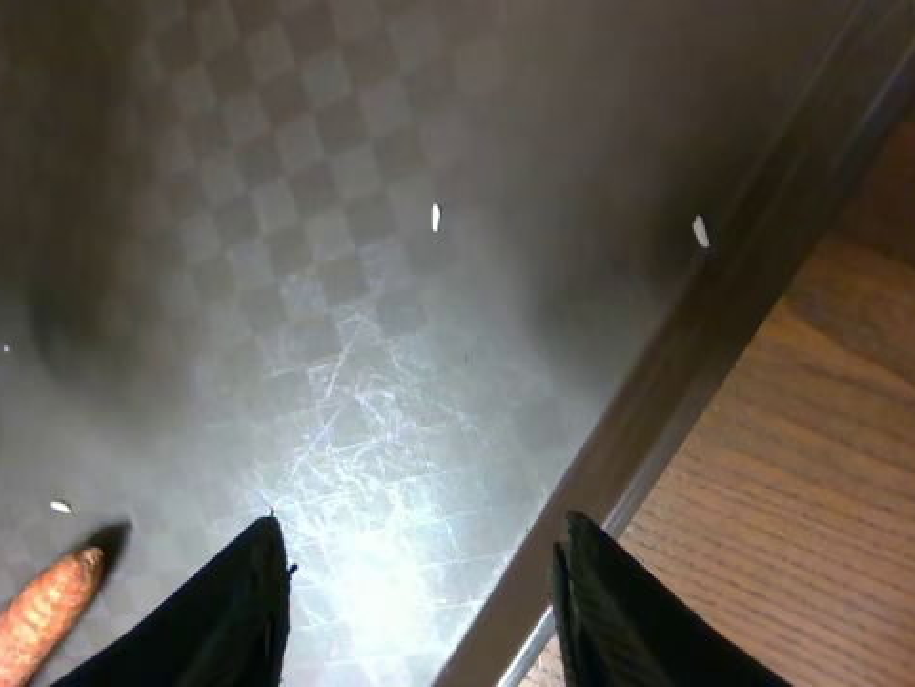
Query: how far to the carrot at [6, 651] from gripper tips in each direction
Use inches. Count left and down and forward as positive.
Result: (5.2, 4.1, 2.6)
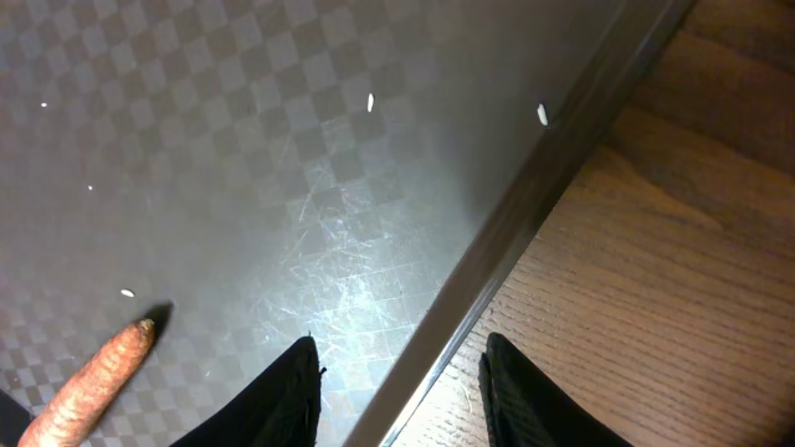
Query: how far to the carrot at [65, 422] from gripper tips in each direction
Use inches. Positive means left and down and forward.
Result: (6.7, 4.3, 2.8)
